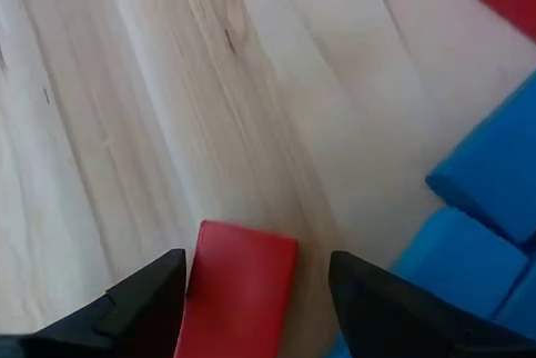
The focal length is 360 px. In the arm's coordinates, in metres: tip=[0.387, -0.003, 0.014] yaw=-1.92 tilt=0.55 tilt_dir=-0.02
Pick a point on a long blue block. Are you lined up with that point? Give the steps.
Long blue block: pixel (459, 260)
Spot straight below the gripper: (260, 266)
Error right in the image ≈ 0.054 m
Error up in the image ≈ 0.001 m
Image right, in the arm's axes = (cos(yaw), sin(yaw)) = (cos(-1.92), sin(-1.92)) = (-0.342, -0.940)
Image up, in the arm's axes = (-sin(yaw), cos(yaw)) = (0.940, -0.342)
Move = error right · image right + error up · image up = 0.054 · (-0.342, -0.940) + 0.001 · (0.940, -0.342) = (-0.018, -0.051) m
New position = tip + move = (0.387, -0.003) + (-0.018, -0.051) = (0.369, -0.054) m
Distance to move = √((-0.018)² + (-0.051)²) = 0.054 m
Lined up (within 0.02 m)? 0.054 ≥ 0.02, so no
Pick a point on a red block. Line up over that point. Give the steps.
Red block: pixel (244, 257)
Spot straight below the gripper: (260, 266)
Error right in the image ≈ -0.005 m
Error up in the image ≈ 0.002 m
Image right, in the arm's axes = (cos(yaw), sin(yaw)) = (cos(-1.92), sin(-1.92)) = (-0.342, -0.940)
Image up, in the arm's axes = (-sin(yaw), cos(yaw)) = (0.940, -0.342)
Move = error right · image right + error up · image up = -0.005 · (-0.342, -0.940) + 0.002 · (0.940, -0.342) = (0.004, 0.004) m
New position = tip + move = (0.387, -0.003) + (0.004, 0.004) = (0.391, 0.001) m
Distance to move = √(0.004² + 0.004²) = 0.006 m
Lined up to begin with (within 0.02 m)? 0.006 < 0.02, so yes
